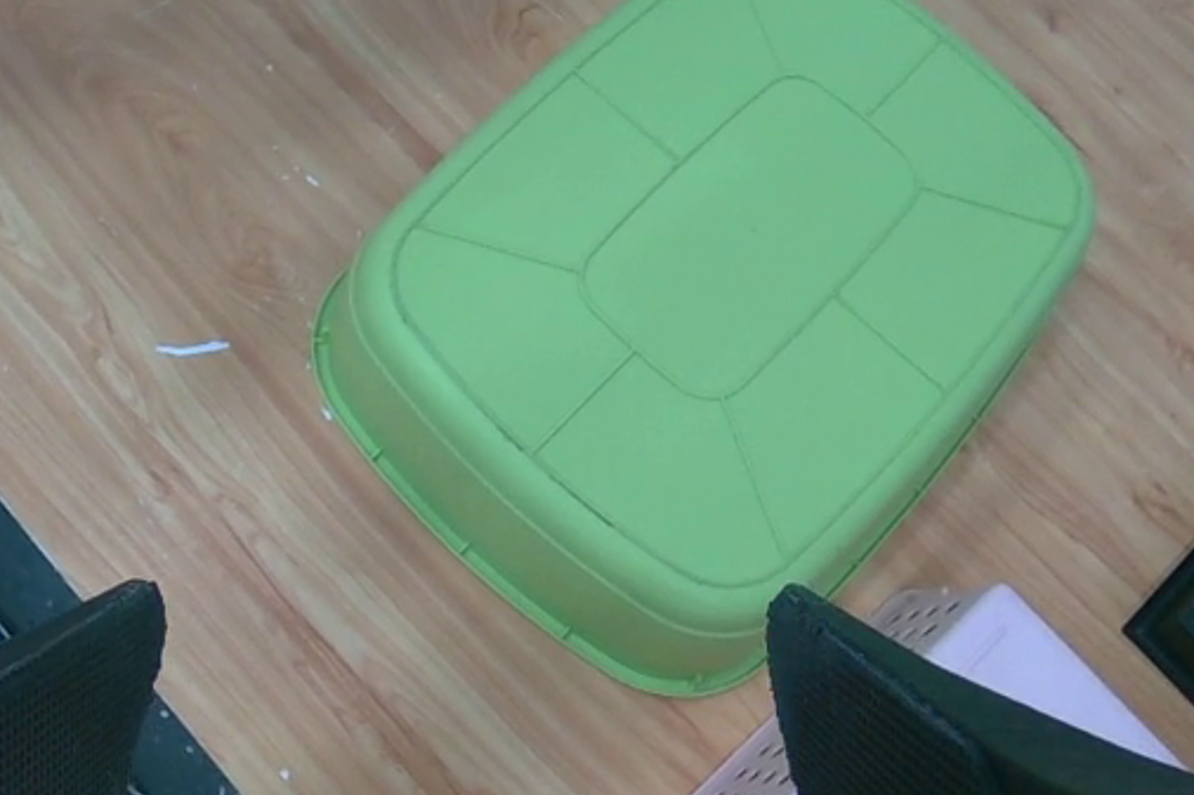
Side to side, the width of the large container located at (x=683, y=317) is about 13 inches.
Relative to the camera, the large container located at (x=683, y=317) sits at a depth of 17 inches.
